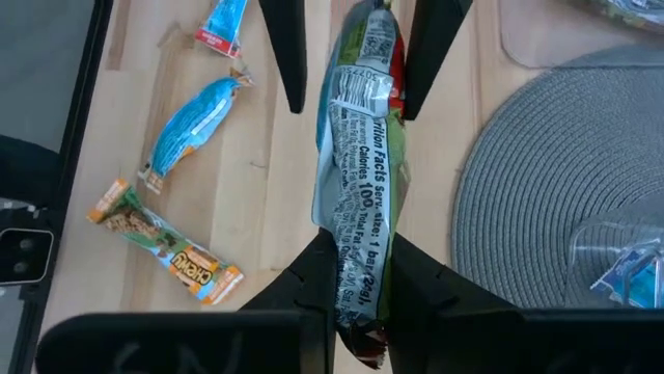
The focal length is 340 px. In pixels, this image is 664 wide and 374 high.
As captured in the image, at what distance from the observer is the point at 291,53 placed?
0.115m

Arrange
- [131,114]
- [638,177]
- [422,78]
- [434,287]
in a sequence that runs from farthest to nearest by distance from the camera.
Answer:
[131,114]
[638,177]
[422,78]
[434,287]

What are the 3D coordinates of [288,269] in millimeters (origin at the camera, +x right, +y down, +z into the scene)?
(-9, 19, 75)

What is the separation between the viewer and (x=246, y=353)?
0.116 feet

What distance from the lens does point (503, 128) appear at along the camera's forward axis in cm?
29.7

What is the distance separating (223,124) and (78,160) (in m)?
0.145

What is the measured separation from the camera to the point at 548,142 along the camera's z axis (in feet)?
0.957

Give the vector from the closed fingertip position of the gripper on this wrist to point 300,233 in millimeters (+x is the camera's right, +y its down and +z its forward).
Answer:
(-36, 23, 184)

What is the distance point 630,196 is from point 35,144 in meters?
0.542

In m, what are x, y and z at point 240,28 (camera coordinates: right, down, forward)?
(-0.091, -0.158, 0.340)

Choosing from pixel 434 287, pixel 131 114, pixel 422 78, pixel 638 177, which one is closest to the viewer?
pixel 434 287

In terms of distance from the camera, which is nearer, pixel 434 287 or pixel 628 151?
pixel 434 287

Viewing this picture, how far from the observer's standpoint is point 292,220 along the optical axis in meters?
0.296

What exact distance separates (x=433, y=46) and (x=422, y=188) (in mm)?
194

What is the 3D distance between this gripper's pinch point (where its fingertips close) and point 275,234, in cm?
19.6

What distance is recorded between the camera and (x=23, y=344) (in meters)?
0.289

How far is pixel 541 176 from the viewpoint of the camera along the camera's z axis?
287mm

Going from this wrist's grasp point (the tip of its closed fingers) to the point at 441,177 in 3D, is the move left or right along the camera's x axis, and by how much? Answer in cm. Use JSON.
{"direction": "right", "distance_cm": 8.6}

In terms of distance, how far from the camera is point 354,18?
12.3cm

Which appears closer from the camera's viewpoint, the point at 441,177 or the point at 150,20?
the point at 441,177

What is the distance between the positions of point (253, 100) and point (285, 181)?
8.6 centimetres

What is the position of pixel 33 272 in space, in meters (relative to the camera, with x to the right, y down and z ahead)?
(-0.247, 0.073, 0.279)

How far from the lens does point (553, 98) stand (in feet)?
0.981

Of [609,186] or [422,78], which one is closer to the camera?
[422,78]

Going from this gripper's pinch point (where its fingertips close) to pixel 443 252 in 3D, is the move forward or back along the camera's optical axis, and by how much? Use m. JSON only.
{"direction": "forward", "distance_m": 0.172}

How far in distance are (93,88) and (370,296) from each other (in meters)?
0.378

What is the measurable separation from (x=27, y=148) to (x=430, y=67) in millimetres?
393
